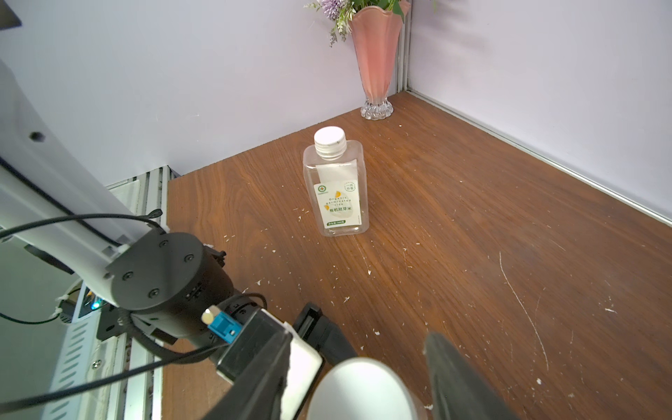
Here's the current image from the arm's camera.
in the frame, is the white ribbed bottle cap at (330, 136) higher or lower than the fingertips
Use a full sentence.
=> In the frame, the white ribbed bottle cap at (330, 136) appears higher than the fingertips.
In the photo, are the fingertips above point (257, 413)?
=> Yes.
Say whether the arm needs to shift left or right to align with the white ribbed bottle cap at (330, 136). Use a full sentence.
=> For alignment with the white ribbed bottle cap at (330, 136), the direction of travel is left.
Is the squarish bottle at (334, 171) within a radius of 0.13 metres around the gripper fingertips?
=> no
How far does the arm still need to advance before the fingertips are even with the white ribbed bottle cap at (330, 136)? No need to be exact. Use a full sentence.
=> In the pointing direction, the distance still to close between the jaws and the white ribbed bottle cap at (330, 136) is 0.25 metres.
